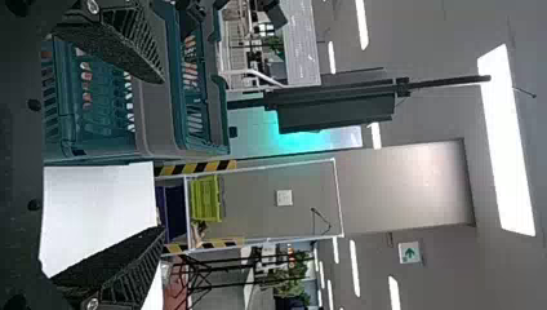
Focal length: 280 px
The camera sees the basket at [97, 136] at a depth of 0.34 m.
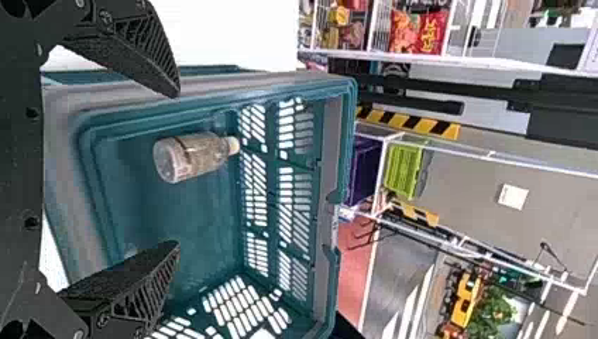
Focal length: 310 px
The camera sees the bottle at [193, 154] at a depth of 0.44 m.
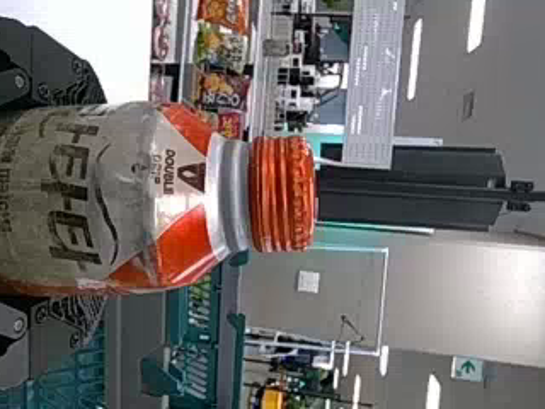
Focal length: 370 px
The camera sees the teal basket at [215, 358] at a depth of 0.58 m.
